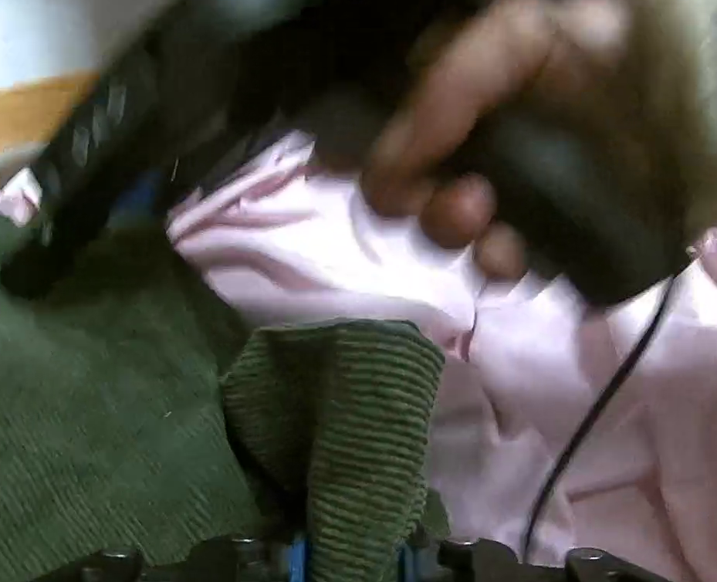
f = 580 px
The estimated depth of the spot at <511, 171> from the camera is 5.7 inches.
Relative to the camera, the spot at <553, 324> sits at a depth of 12.2 inches.
Depth-wise, of the spot at <515, 334> and the spot at <638, 350>, the nearer is the spot at <638, 350>.
